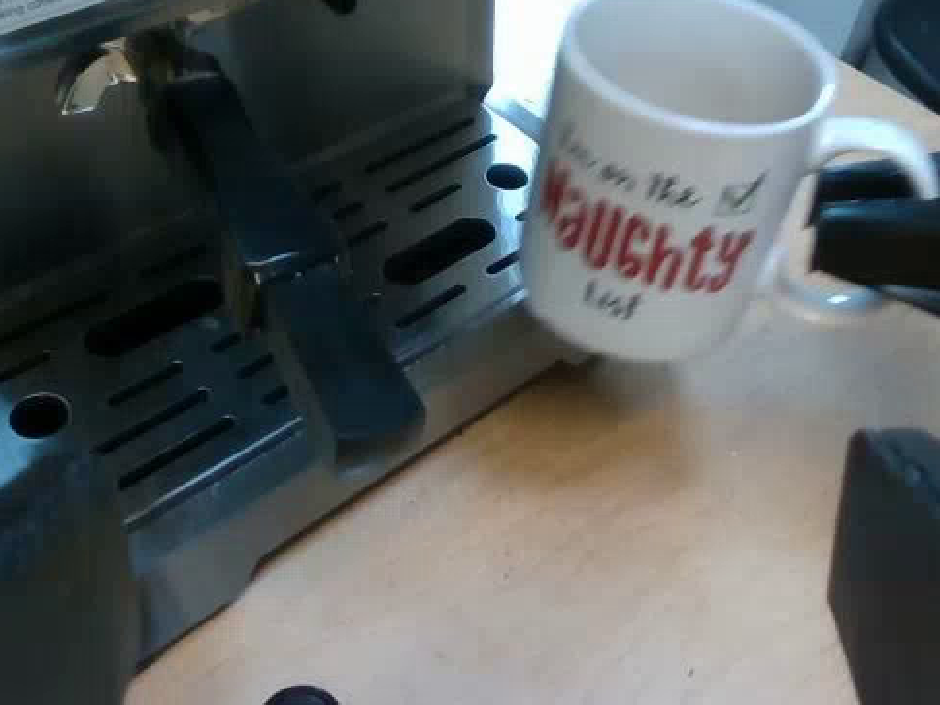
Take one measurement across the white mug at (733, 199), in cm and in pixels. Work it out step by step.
Physical size ≈ 11.3 cm
Opposite edges: (705, 350), (770, 9)
Apparent size = √((770 - 705)² + (350 - 9)²) = 347 px
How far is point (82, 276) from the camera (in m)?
0.439
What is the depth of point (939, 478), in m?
0.102
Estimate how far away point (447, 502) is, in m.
0.454
